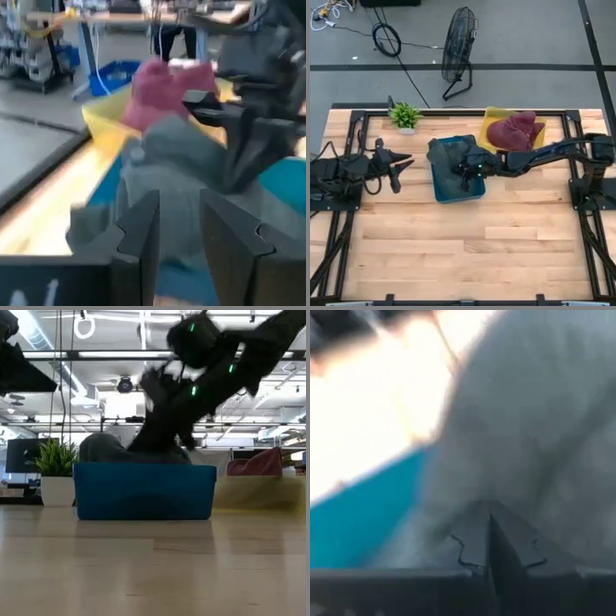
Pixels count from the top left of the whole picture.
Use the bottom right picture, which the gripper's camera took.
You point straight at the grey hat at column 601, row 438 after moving 4.9 cm to the right and 2.5 cm up.
